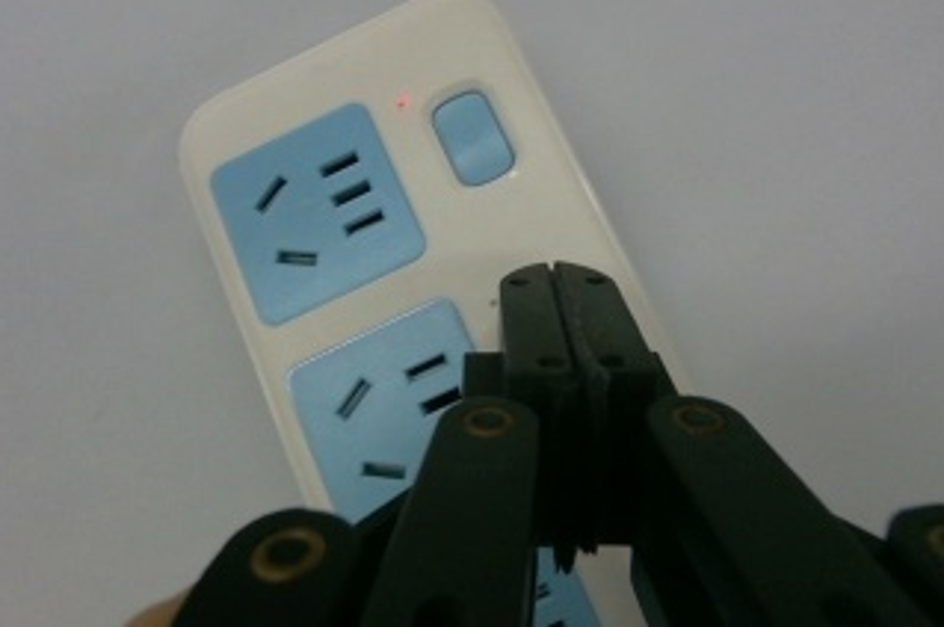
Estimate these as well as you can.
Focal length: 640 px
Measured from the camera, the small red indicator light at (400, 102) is 124 millimeters away.
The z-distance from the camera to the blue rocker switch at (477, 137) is 121 millimeters.
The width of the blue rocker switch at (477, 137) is 12 millimeters.
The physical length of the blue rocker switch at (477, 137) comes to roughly 18 millimeters.
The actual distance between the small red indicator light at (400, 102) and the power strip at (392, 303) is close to 39 millimeters.
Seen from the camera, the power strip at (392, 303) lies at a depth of 117 millimeters.
